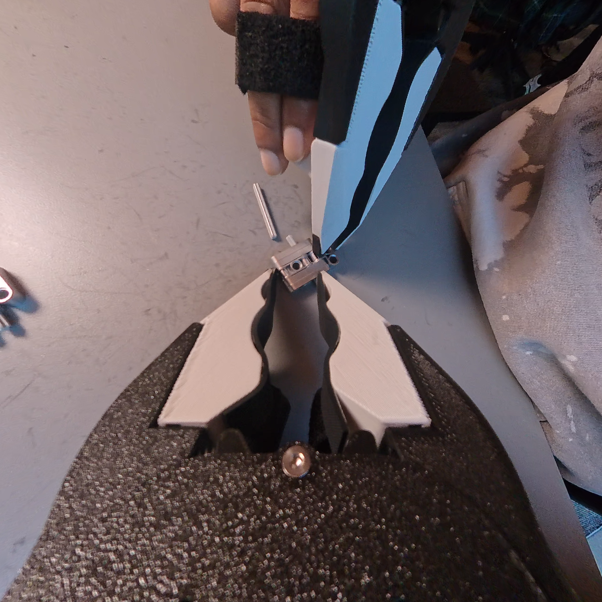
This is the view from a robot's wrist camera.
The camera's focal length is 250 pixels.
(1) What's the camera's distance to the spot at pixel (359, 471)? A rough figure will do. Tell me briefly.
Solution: Close to 2 inches.
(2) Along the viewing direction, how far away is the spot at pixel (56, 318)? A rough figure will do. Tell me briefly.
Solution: I'd say 5 inches.
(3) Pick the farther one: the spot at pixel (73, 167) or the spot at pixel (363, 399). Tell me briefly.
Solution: I'd go with the spot at pixel (73, 167).
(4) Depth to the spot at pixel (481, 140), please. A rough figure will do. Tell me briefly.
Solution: That's 9 inches.
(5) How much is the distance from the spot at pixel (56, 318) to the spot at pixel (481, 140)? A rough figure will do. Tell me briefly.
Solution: They're about 13 inches apart.
